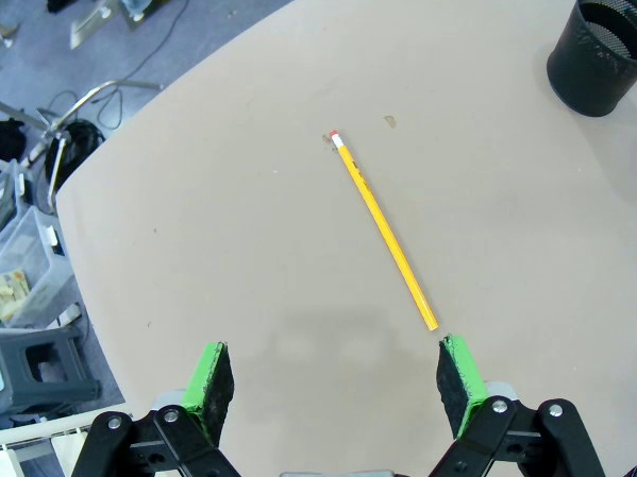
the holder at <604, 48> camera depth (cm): 19.5
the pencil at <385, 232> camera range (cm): 30.4
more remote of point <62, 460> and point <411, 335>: point <62, 460>
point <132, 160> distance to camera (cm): 38.5
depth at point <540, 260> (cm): 27.5
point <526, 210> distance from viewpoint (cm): 28.4
